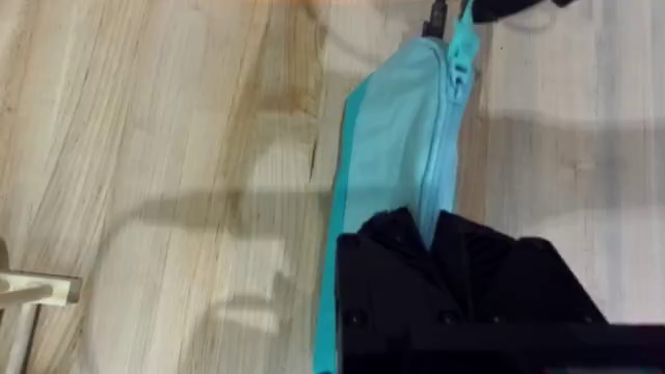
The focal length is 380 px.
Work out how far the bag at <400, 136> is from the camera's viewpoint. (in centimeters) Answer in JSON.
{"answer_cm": 20.4}
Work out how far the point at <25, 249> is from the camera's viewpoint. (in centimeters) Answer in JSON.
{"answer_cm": 25.2}
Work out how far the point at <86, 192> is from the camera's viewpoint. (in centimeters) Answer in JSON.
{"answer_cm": 26.2}
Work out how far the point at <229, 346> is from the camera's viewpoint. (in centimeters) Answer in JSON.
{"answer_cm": 25.7}
